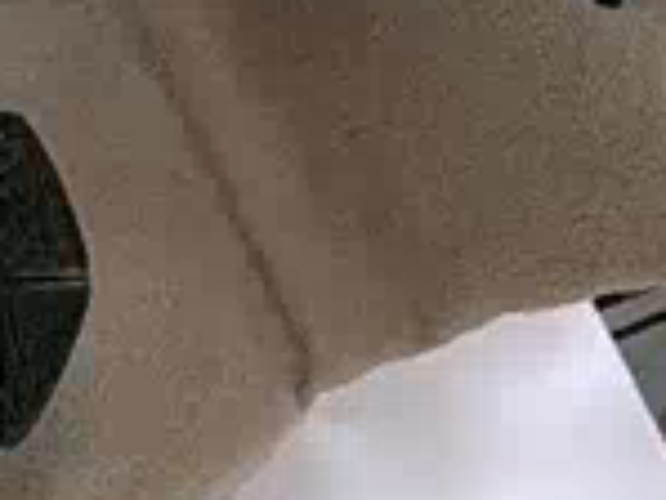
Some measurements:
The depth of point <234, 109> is 30.7 centimetres.
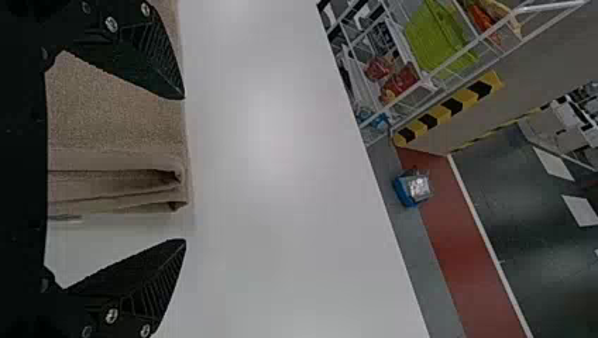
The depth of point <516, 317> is 239.3 centimetres.
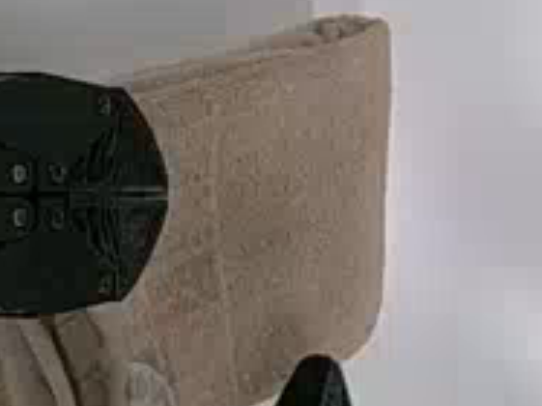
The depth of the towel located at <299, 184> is 26.4 centimetres.
